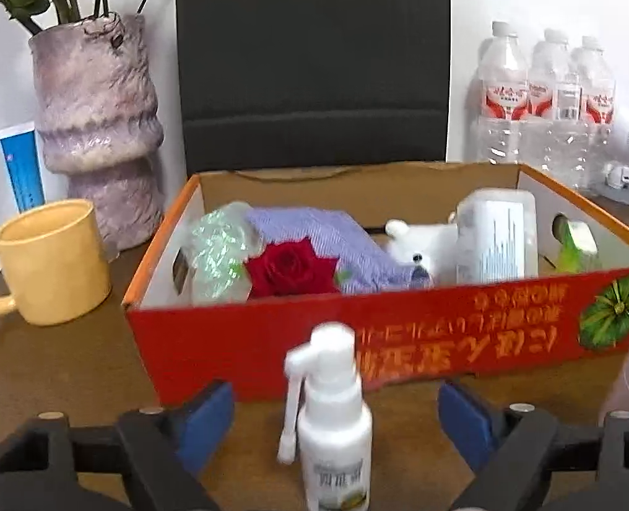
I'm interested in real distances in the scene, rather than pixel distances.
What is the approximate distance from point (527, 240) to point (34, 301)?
368 millimetres

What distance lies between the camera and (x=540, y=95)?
514mm

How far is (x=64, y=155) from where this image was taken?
39.8cm

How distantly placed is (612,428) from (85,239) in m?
0.370

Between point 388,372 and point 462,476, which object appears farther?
point 388,372

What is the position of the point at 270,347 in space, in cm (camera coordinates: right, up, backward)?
(-2.3, -4.7, -23.7)

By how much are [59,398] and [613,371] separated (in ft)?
1.204

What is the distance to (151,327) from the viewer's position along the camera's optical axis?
0.736ft

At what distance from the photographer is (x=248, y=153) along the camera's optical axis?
0.427 m

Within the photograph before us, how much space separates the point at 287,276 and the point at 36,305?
0.224 meters

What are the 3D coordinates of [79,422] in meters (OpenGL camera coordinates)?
(-0.144, -0.099, -0.242)

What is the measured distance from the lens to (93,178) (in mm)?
427

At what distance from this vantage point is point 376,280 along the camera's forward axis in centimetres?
30.6

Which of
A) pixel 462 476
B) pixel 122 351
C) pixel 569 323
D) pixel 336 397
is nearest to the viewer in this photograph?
pixel 336 397

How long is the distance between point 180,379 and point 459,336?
0.513 ft

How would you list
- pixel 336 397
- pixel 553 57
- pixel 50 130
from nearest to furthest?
pixel 336 397 → pixel 50 130 → pixel 553 57

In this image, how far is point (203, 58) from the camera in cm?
38.7

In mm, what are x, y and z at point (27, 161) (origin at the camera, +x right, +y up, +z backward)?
(-313, 104, -427)

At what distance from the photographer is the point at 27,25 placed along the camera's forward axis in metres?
0.345

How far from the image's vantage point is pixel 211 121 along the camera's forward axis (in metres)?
0.411

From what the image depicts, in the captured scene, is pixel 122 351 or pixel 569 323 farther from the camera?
pixel 122 351

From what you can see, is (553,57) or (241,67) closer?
(241,67)

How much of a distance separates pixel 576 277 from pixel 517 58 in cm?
37.0
